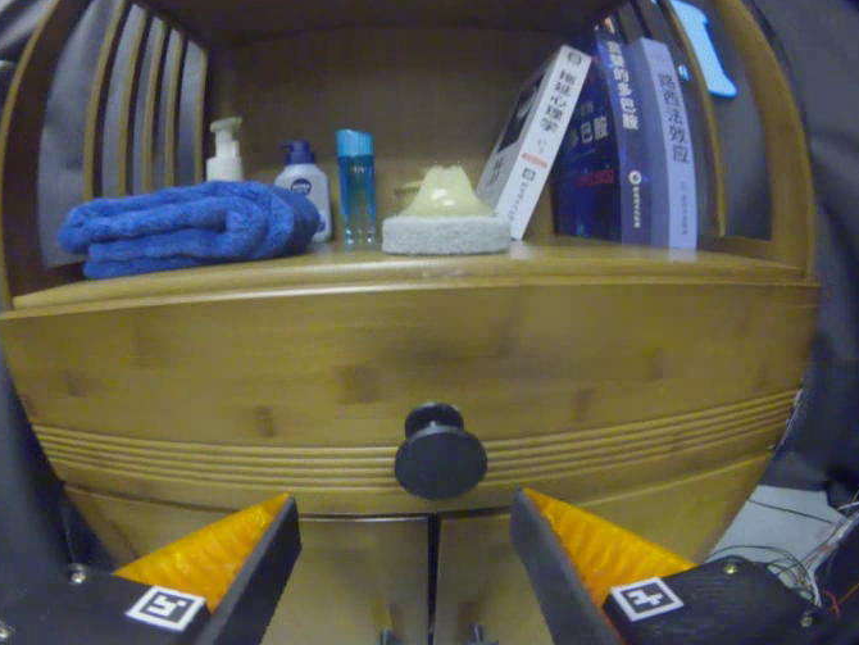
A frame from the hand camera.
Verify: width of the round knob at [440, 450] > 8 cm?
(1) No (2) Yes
1
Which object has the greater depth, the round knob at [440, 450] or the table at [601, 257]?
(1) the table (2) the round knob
1
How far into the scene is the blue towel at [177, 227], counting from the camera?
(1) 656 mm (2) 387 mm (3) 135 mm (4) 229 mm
4
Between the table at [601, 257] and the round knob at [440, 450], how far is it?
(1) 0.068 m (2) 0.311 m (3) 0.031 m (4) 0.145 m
4
